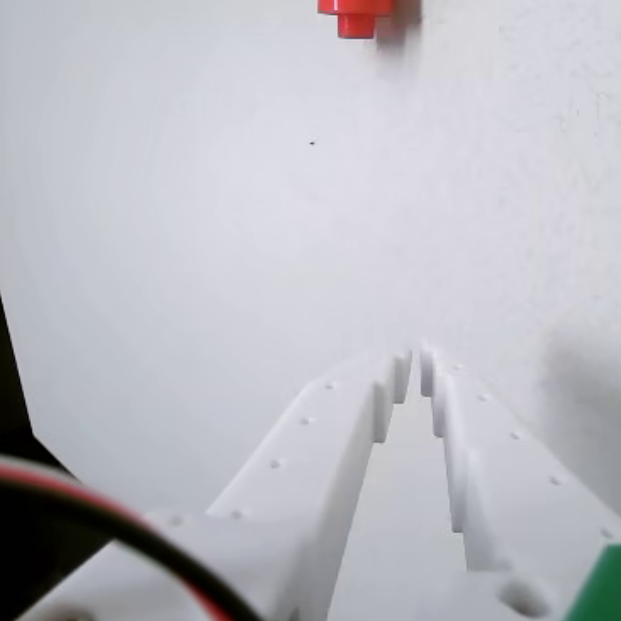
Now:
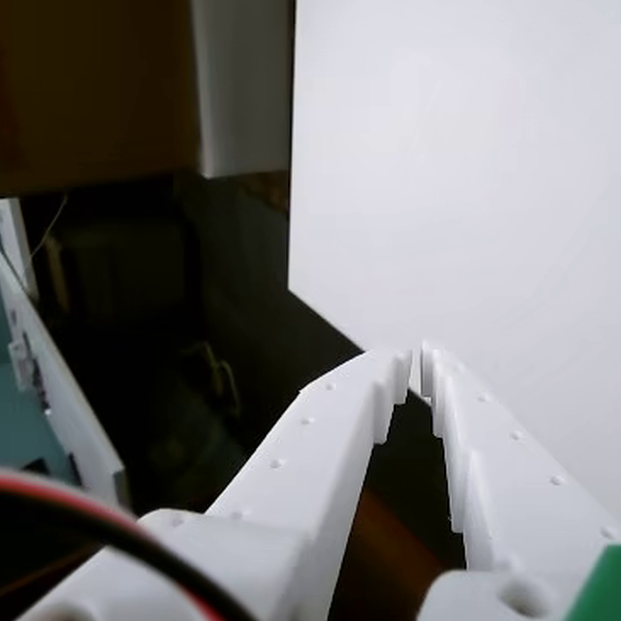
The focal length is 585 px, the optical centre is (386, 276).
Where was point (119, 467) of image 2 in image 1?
out of view
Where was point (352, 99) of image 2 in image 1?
[25, 214]
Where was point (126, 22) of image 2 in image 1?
out of view
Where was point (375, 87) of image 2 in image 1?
[38, 199]
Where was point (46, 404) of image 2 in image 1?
out of view
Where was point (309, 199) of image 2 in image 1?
[24, 331]
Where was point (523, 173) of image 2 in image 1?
[179, 301]
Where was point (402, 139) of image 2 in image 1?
[75, 261]
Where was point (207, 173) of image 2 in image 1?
out of view
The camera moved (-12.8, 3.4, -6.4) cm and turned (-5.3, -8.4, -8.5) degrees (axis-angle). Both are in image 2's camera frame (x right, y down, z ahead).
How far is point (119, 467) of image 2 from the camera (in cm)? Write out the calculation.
In image 1: out of view, so can't triangulate
Depth ≈ 189.2 cm
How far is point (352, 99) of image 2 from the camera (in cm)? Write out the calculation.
In image 1: (25, 214)
Lens distortion: small
Corrected for the turn = (25, 214) rotated by (5.3, 8.4, 8.5) degrees = (145, 121)
Parallax in x = 145 - 352 = -207 px
Pixels from centre = 145 - 386 = -241 px
Depth = (focal length * move right - pixels from centre * move ahead) / parallax = (585 * (-12.8) - (-241) * (-6.4)) / (-207) = (-7488 - 1542.4) / (-207) = -9030.4 / (-207) = 43.6 cm
